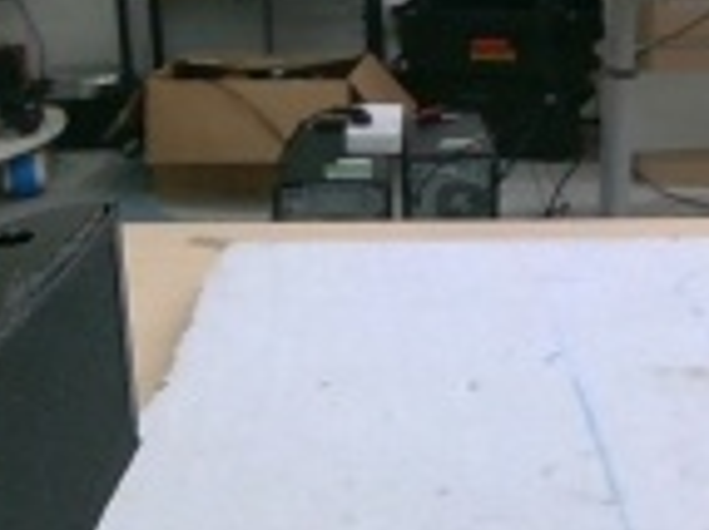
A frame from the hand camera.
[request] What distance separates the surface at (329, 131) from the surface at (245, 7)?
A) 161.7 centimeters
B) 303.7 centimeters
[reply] A)
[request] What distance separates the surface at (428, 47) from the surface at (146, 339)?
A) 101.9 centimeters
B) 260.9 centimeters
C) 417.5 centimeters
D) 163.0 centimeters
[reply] B)
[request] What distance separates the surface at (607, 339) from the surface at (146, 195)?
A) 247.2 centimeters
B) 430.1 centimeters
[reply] A)
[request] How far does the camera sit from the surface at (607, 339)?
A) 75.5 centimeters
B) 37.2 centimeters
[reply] B)
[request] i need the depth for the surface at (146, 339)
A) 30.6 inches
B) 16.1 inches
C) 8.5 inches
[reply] B)
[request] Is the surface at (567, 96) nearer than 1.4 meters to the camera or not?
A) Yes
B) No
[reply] B)
